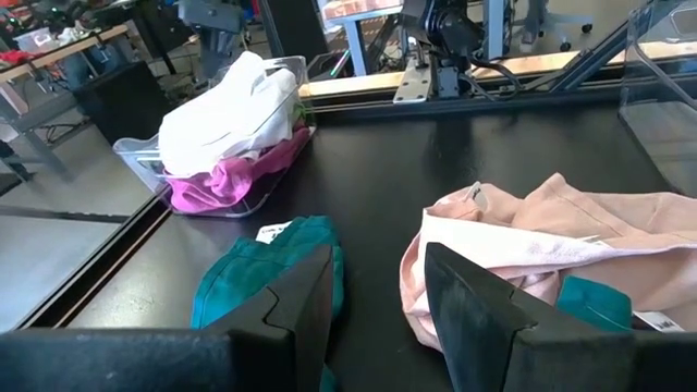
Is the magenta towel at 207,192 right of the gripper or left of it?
Left.
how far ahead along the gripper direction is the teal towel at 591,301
6.8 cm.
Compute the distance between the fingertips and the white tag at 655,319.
18.3 cm.
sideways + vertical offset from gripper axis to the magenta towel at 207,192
18.3 cm to the left / 8.1 cm down.
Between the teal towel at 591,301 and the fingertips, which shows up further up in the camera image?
The fingertips.
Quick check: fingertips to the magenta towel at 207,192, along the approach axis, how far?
30.1 cm.
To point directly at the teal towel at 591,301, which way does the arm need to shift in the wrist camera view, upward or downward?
Down.
